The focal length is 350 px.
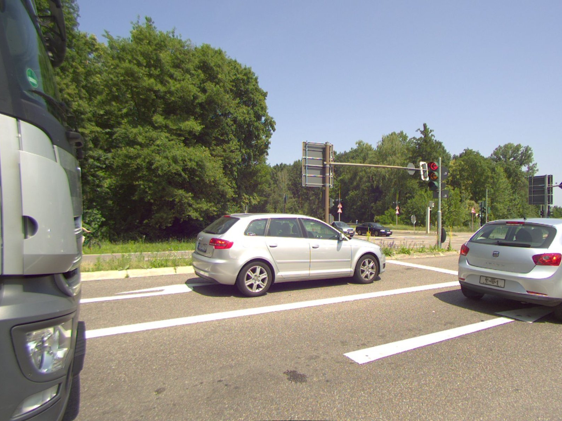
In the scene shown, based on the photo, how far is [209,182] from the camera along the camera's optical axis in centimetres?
2490

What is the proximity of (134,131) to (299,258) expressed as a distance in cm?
1759

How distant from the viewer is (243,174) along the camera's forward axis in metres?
36.3

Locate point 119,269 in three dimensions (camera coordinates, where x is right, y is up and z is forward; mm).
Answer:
(-3449, -1222, 7580)

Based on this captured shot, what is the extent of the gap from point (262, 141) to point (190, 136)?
31.7ft

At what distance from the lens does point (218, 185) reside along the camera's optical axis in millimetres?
24870

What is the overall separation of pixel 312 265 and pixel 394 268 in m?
3.12

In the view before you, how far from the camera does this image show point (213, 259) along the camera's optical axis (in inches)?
227

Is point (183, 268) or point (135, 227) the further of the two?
point (135, 227)

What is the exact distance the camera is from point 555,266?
4641 millimetres

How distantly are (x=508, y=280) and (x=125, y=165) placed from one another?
20.5m

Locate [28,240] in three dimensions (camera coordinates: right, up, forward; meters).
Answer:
(-1.14, -0.13, 1.62)

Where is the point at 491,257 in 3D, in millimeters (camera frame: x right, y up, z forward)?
(3231, -698, 5168)

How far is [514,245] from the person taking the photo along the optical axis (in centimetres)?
493

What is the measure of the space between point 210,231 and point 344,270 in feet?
9.01

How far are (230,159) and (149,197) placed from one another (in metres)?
6.58

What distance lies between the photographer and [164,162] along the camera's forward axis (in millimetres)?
20033

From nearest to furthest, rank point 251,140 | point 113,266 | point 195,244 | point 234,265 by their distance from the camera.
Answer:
1. point 234,265
2. point 195,244
3. point 113,266
4. point 251,140

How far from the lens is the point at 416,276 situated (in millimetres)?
7720

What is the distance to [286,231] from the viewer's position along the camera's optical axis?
749 cm

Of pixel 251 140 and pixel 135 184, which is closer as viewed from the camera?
pixel 135 184

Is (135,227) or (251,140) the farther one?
(251,140)

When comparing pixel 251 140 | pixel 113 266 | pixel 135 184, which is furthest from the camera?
pixel 251 140
